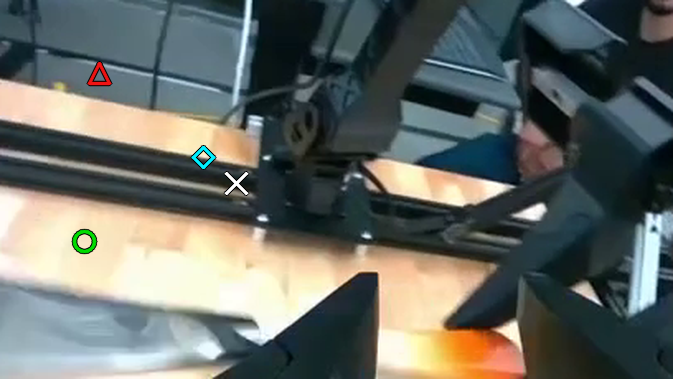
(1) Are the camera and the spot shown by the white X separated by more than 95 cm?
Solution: no
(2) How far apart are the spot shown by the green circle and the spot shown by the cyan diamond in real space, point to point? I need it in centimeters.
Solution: 17.0 cm
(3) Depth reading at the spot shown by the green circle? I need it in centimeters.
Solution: 48.4 cm
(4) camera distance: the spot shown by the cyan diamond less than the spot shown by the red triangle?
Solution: yes
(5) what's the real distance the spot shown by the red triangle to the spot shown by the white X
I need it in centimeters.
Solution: 196.1 cm
